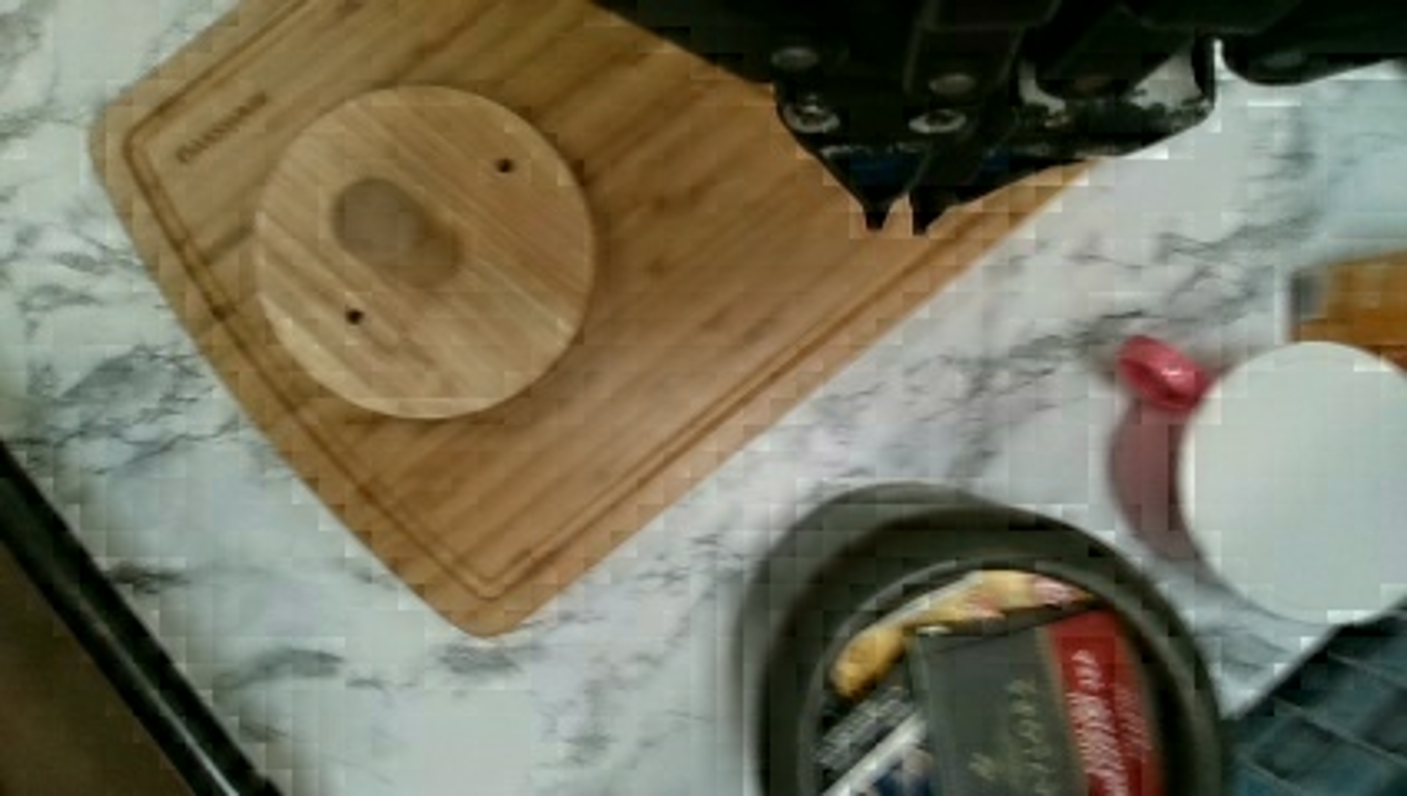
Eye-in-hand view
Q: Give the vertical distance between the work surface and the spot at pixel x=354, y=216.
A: 110 mm.
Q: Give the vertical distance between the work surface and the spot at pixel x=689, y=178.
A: 19 mm.
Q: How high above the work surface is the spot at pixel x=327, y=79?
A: 19 mm.
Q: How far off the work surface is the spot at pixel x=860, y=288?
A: 17 mm.
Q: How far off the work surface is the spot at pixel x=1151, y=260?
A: 0 mm.
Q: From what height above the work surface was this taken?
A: 482 mm.
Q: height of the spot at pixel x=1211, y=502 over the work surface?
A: 84 mm.
